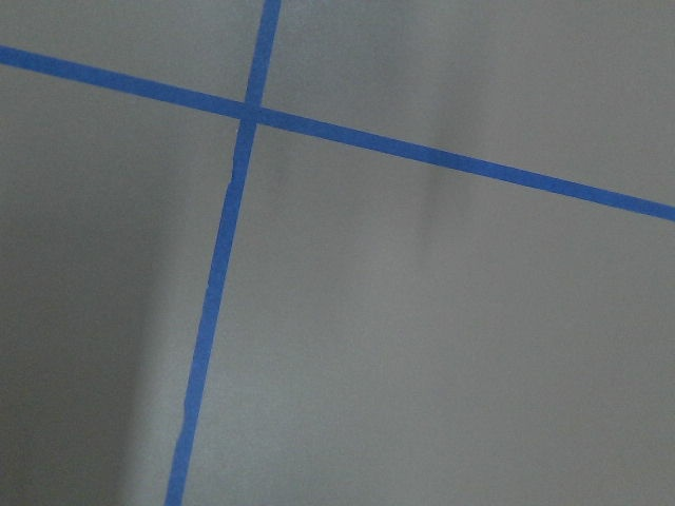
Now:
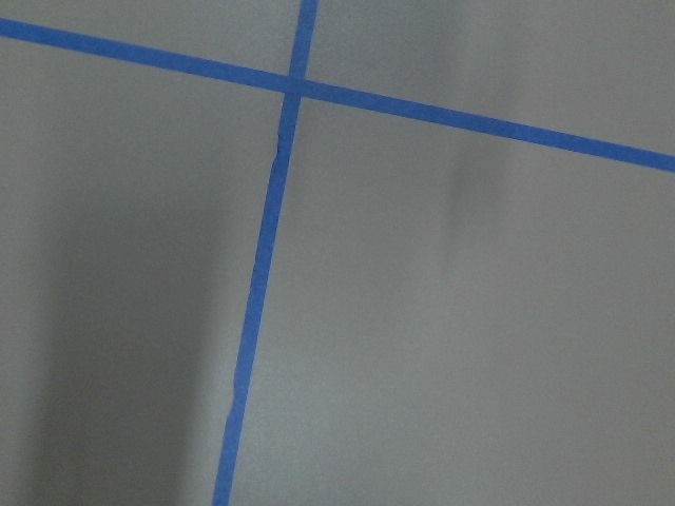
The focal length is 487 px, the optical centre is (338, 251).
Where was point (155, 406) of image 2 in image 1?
[102, 430]
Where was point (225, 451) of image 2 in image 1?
[174, 474]
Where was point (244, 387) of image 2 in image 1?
[194, 410]
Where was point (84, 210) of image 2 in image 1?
[31, 231]
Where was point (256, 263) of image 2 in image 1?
[209, 286]
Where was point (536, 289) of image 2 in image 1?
[479, 313]
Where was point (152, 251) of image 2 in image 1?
[101, 274]
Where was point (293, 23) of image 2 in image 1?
[250, 51]
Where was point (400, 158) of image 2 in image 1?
[352, 186]
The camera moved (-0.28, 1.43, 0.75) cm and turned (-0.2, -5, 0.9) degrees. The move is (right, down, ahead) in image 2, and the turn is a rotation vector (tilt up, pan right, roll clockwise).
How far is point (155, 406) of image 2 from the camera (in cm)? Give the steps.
Match in image 1: (102, 430)
Lens distortion: small
With the camera's turn undone = (102, 430) rotated by (0.2, 5, -0.9) degrees = (155, 425)
Parallax in y = 425 - 406 = 19 px
Pixels from centre = 425 - 251 = 174 px
Depth = (focal length * move down - pixels from centre * move ahead) / parallax = (487 * 1.43 - 174 * 0.75) / 19 = (696.41 - 130.5) / 19 = 565.91 / 19 = 29.8 cm
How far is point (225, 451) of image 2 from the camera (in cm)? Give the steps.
Match in image 1: (174, 474)
Lens distortion: small
With the camera's turn undone = (174, 474) rotated by (0.2, 5, -0.9) degrees = (224, 469)
Parallax in y = 469 - 451 = 18 px
Pixels from centre = 469 - 251 = 218 px
Depth = (focal length * move down - pixels from centre * move ahead) / parallax = (487 * 1.43 - 218 * 0.75) / 18 = (696.41 - 163.5) / 18 = 532.91 / 18 = 29.6 cm
